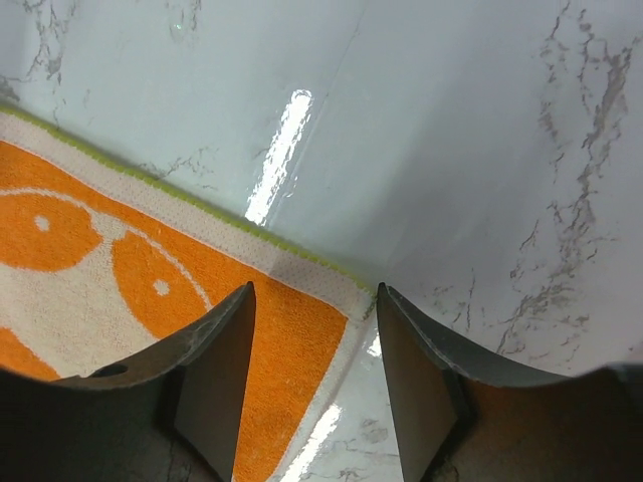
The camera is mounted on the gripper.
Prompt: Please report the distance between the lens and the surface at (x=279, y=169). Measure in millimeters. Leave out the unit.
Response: 148

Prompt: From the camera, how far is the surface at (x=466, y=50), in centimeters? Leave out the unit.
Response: 12.0

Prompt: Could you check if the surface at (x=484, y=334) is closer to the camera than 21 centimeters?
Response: yes

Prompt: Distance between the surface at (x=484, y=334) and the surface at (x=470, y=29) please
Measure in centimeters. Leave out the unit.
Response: 10.5

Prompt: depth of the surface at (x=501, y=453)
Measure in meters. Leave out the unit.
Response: 0.055

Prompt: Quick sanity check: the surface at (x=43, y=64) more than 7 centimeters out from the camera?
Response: yes

